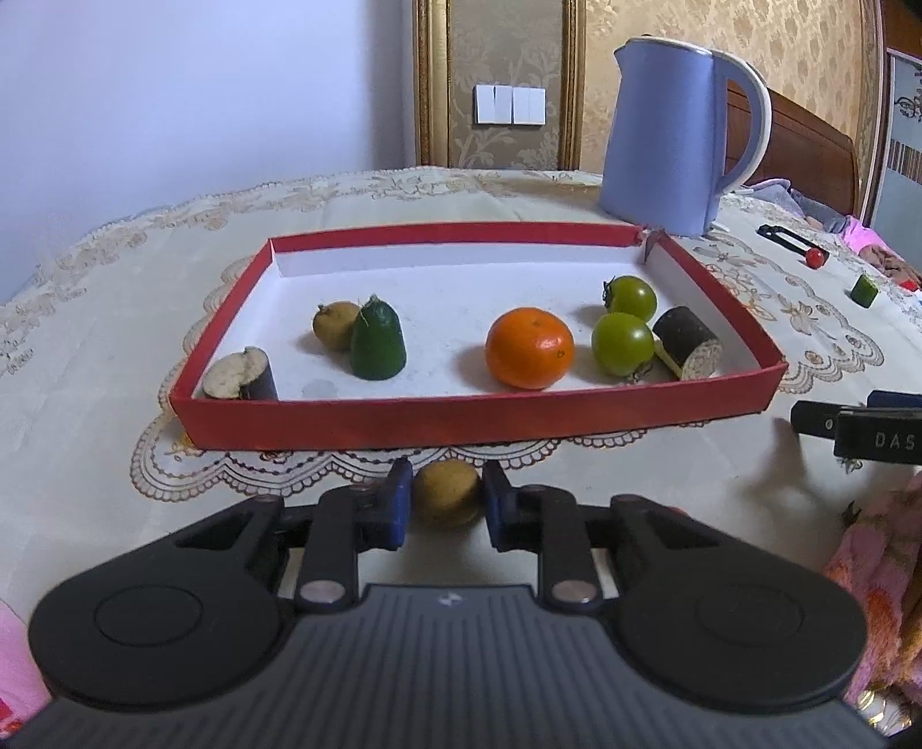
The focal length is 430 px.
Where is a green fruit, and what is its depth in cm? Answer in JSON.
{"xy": [622, 339], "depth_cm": 20.7}
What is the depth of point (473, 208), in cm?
45.0
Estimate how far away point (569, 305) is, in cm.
27.9
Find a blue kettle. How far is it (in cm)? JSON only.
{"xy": [664, 178], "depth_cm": 39.4}
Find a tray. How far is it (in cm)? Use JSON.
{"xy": [449, 279], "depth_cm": 30.3}
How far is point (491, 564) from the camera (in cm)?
14.0
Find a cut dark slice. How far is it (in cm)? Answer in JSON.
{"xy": [241, 375], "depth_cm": 17.1}
